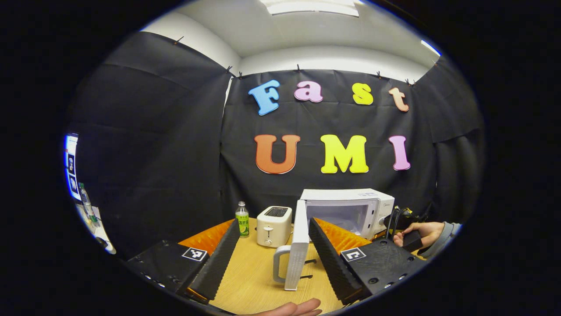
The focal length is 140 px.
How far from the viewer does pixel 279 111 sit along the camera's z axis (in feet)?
3.159

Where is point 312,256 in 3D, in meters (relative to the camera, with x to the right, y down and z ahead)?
(0.122, 0.385, 0.380)

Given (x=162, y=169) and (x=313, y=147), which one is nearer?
(x=162, y=169)

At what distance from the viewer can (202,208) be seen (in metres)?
0.746

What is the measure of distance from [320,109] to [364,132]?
0.369 m

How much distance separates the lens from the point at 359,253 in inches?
2.37

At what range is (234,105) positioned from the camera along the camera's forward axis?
3.183 ft

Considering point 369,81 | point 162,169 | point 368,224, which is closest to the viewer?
point 368,224

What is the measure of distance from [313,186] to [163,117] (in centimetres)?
101.7

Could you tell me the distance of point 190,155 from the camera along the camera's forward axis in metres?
0.708

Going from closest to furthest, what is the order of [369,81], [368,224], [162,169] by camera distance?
[368,224], [162,169], [369,81]

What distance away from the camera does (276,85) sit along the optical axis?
3.263ft

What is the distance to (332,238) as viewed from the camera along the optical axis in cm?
9.8

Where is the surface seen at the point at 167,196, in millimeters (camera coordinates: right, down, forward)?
(-604, 219, 561)

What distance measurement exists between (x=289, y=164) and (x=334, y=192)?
0.367m

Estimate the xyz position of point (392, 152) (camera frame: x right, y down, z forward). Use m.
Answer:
(0.795, -0.062, 0.736)

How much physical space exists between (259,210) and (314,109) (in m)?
0.888

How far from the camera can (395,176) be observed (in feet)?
2.314

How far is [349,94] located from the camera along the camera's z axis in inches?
34.61

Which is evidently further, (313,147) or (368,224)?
(313,147)

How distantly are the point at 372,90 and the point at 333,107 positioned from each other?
1.479 ft

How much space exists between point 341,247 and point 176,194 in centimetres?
82.8

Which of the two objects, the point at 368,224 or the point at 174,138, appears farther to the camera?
the point at 174,138
